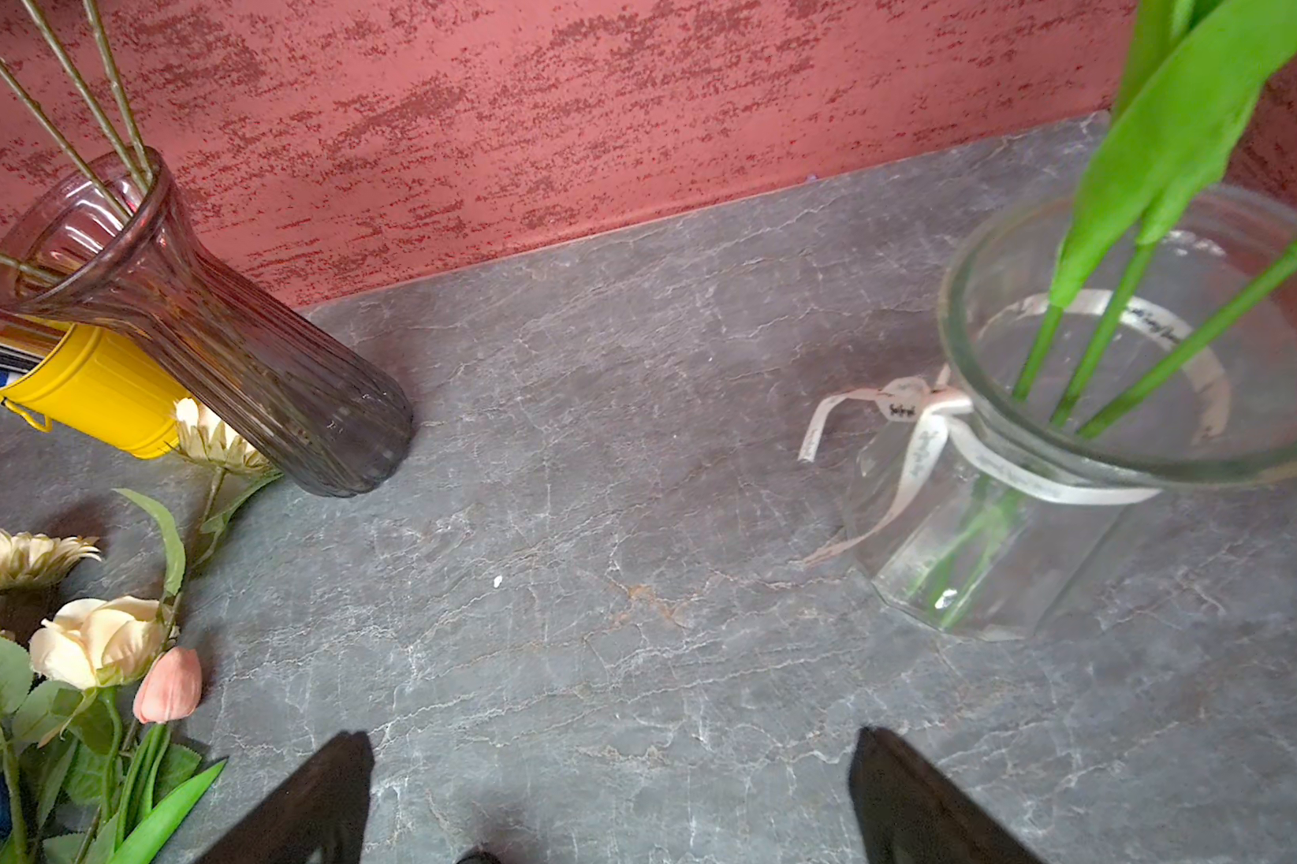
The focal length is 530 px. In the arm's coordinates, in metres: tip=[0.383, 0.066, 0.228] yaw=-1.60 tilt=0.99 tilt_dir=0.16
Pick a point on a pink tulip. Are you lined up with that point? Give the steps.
Pink tulip: at (169, 694)
Where the gripper would land, going straight down: (718, 775)
Gap right in the picture ~ -0.351 m
Gap up in the picture ~ 0.040 m
Picture right, in the arm's axes = (cos(yaw), sin(yaw)) = (cos(-1.60), sin(-1.60)) = (-0.029, -1.000)
Picture up, in the arm's axes = (-sin(yaw), cos(yaw)) = (1.000, -0.029)
Move = gap right * picture right + gap up * picture up = -0.351 * (-0.029, -1.000) + 0.040 * (1.000, -0.029) = (0.050, 0.350) m
Target = tip + move = (0.383, 0.066) + (0.050, 0.350) = (0.433, 0.416) m
Distance to move = sqrt(0.050**2 + 0.350**2) = 0.354 m
Lined up (within 0.02 m)? 0.354 >= 0.02, so no
